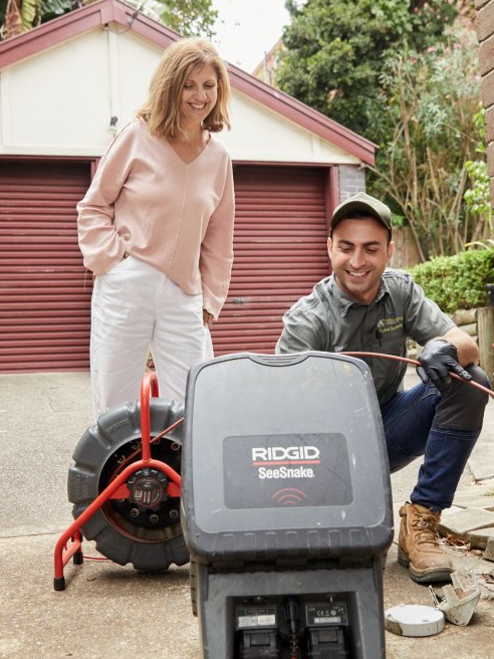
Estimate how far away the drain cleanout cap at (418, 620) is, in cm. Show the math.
Endpoints: (384, 620), (445, 622)
True size ≈ 16.2 cm
Size in pixels = sqrt((445 - 384)^2 + (622 - 620)^2) = 61 px
Focal length ≈ 830 px
Depth = focal length * true size / size in pixels = 830 * 16.2 / 61 = 220.4 cm
